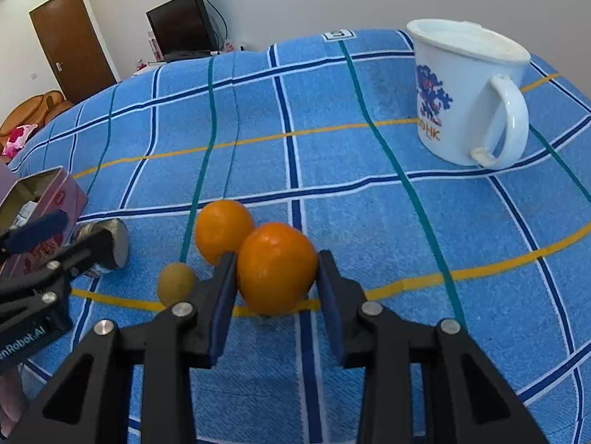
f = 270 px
Question: Down or up: in the picture, where is the orange at (276, 261) compared with the white mug?
1. down
2. up
Answer: 1

Question: Picture the camera frozen in place: which way must the white mug move to reach the horizontal centre of the image?
1. right
2. left
Answer: 2

Question: To bring the white mug to the orange at (276, 261), should the robot move it toward the left or the right side of the image?
1. right
2. left
Answer: 2

Question: Is the orange at (276, 261) narrower than 6 cm or not?
1. No
2. Yes
Answer: 2

